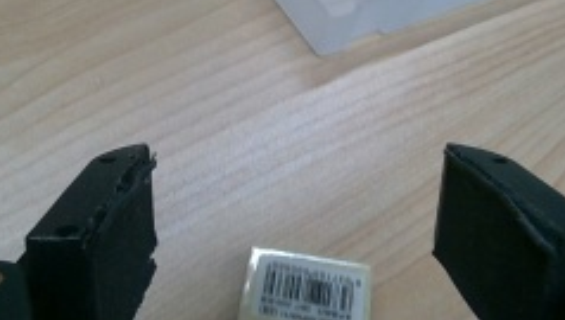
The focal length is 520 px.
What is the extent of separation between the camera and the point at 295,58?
184 millimetres

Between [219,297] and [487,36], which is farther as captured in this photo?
[487,36]

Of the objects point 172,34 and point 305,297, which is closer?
point 305,297

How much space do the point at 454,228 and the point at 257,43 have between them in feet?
0.37

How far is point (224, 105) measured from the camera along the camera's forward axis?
0.552ft

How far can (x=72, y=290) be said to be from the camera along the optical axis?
6.8 centimetres

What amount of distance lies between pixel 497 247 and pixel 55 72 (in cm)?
14.2

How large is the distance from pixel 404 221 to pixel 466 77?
0.07 meters

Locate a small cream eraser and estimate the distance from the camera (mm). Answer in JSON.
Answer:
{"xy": [305, 302], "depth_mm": 129}

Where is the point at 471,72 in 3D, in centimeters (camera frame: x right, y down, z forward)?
(6.9, -3.2, 19.4)

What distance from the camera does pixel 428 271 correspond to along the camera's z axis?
0.498 ft

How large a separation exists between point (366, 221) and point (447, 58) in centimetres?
7.8

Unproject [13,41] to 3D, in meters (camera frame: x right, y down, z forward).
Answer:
(-0.091, -0.040, 0.167)

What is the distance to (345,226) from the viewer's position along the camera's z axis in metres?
0.15

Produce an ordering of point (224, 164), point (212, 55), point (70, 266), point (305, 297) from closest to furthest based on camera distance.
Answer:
point (70, 266), point (305, 297), point (224, 164), point (212, 55)

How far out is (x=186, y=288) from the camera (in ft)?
0.45

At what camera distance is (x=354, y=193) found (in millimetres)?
161

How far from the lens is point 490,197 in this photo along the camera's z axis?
0.273ft
